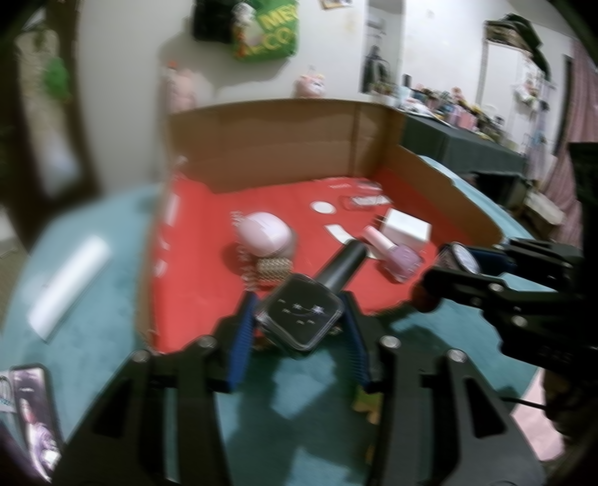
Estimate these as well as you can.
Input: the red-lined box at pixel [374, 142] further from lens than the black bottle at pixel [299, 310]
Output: yes
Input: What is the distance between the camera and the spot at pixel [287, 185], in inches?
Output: roughly 14.3 inches
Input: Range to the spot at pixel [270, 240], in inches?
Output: roughly 8.0 inches
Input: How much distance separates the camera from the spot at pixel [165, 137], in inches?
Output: roughly 9.1 inches
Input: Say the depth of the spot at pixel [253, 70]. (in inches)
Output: roughly 38.9 inches
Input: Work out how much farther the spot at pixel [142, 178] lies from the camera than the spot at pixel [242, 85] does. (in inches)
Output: roughly 6.3 inches
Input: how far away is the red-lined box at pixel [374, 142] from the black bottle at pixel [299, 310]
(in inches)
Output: roughly 13.8 inches
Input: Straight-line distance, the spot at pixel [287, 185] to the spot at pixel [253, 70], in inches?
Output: roughly 41.6 inches
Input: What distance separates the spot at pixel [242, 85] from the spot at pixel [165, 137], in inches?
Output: roughly 42.5 inches
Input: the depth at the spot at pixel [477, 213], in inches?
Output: roughly 8.6 inches
